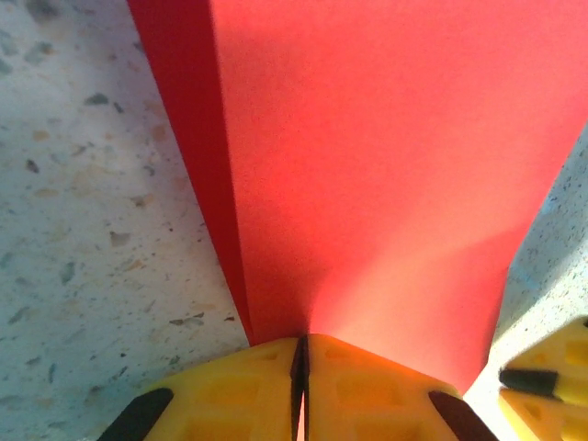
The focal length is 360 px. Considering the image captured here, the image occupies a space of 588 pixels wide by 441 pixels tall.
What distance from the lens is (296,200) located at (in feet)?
0.231

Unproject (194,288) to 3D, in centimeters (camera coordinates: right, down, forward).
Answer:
(-1.9, 1.3, 7.0)

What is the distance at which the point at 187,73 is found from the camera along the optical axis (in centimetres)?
5.3

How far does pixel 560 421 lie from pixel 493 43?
0.425ft

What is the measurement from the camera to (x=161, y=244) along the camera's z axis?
63mm

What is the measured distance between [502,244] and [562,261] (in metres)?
0.081

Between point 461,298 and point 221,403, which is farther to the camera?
point 461,298

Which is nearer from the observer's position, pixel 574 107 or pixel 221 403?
pixel 221 403

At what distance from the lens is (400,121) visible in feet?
0.250

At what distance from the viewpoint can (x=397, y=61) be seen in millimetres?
69

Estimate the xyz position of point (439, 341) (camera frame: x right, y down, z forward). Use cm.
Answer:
(5.3, 4.4, 13.0)

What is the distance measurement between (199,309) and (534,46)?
10.0 centimetres

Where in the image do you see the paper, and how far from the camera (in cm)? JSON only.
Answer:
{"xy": [386, 165], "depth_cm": 7.9}

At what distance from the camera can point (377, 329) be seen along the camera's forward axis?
0.339 ft

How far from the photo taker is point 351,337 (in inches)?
3.87

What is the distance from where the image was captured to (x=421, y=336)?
120mm

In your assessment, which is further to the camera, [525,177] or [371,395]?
[525,177]

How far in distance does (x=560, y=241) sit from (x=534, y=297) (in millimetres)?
30
